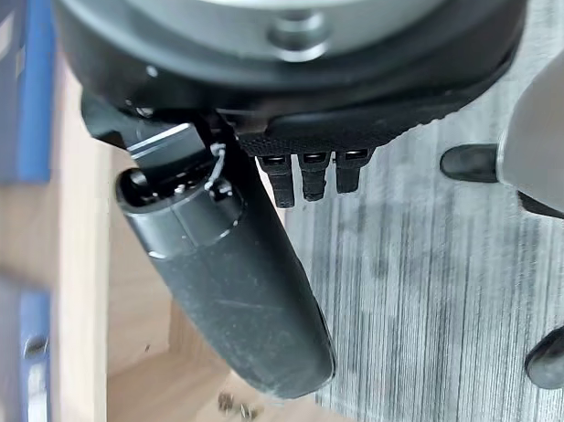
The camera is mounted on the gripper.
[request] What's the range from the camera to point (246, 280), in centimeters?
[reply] 6.8 centimeters.
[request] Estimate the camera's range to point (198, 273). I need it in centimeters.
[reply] 6.4 centimeters.
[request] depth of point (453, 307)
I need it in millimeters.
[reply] 568 millimeters.
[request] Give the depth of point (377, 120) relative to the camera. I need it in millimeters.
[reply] 62 millimeters.
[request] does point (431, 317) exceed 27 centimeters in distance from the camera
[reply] Yes.
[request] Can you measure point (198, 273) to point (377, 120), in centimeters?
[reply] 5.3 centimeters.
